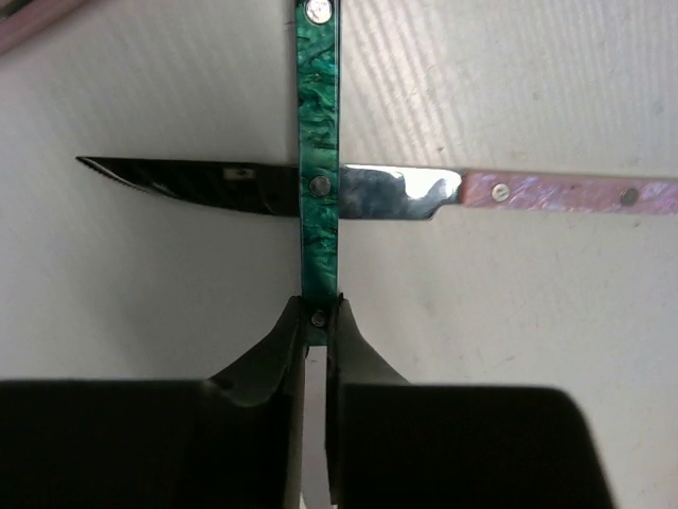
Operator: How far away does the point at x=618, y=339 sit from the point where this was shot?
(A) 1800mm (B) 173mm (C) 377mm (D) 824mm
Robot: (B)
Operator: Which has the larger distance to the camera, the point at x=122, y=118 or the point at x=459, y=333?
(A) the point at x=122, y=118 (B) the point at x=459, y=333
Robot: (B)
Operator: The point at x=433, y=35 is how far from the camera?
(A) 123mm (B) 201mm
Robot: (A)
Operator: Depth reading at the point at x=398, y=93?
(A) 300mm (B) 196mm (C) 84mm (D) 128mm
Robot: (D)
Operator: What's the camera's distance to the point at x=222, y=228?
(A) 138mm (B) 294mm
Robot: (A)
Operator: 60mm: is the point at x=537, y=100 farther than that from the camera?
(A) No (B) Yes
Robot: (B)
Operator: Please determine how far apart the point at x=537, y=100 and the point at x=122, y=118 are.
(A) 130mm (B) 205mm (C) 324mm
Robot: (A)
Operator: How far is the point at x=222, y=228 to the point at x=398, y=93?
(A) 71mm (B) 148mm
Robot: (A)
